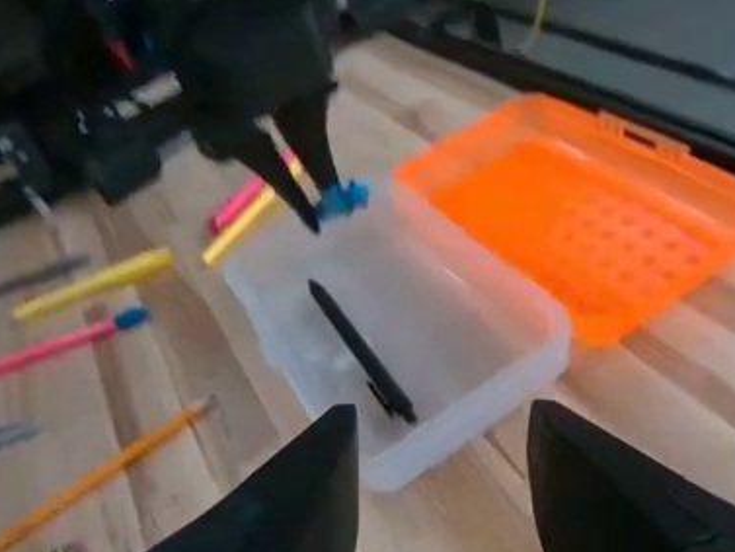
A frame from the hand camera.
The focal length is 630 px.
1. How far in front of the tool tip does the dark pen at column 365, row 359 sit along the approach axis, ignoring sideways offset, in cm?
Around 23.3 cm.
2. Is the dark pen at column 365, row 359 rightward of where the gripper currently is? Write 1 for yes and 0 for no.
0
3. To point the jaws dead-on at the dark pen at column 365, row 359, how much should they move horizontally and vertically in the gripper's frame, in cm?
Left 1.9 cm / down 9.3 cm.
